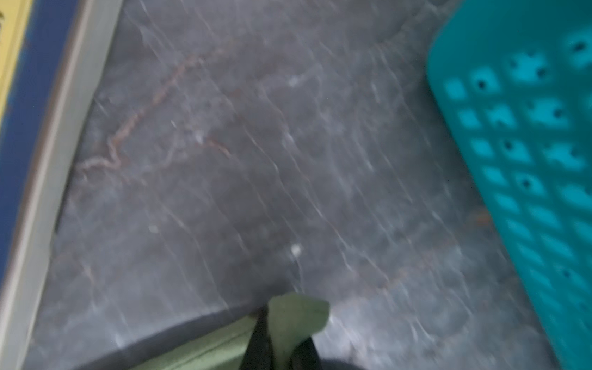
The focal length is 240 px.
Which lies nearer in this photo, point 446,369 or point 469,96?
point 469,96

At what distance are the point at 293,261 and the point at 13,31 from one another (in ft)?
0.39

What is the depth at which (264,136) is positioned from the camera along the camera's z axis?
3.79 inches

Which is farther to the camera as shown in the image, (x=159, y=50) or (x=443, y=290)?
(x=443, y=290)

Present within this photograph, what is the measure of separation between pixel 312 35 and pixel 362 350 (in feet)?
0.42

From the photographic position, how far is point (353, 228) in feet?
0.34

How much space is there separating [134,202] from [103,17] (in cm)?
6.3

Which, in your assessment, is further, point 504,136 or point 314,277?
point 314,277

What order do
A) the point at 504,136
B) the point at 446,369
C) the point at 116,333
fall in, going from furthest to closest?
the point at 446,369
the point at 116,333
the point at 504,136

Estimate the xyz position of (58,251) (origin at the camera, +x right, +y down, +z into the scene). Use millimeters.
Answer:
(-94, 25, 89)

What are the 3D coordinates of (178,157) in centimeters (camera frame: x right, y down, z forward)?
(-4.7, -1.0, 9.2)

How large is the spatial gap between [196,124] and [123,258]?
59mm

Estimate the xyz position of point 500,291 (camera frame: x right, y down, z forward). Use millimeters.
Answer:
(95, 46, 116)

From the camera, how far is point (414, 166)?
4.16 inches

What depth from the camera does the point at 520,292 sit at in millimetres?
117

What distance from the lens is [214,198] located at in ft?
0.31

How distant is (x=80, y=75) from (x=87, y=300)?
0.267 feet

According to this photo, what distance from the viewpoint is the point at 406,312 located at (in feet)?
0.36

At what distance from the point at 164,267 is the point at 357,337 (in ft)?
0.29

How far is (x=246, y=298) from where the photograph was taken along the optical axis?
100 millimetres

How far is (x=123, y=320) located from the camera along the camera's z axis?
0.309 feet

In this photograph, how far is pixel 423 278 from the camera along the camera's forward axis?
110 mm

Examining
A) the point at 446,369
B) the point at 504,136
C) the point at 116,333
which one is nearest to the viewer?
the point at 504,136
